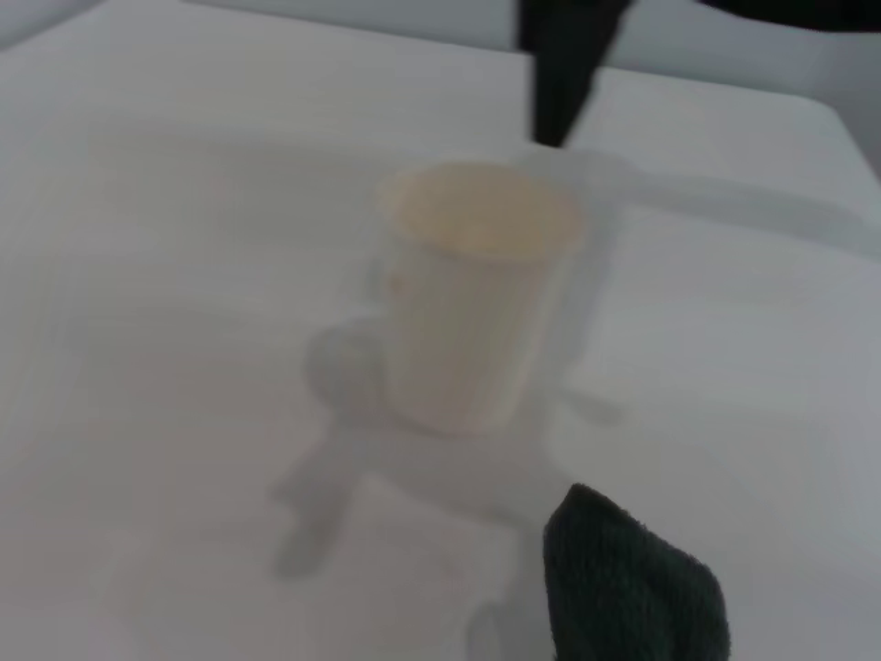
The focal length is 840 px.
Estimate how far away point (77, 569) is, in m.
0.246
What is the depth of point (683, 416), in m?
0.340
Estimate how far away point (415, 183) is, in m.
0.308
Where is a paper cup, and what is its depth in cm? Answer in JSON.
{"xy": [475, 296], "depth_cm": 27.2}
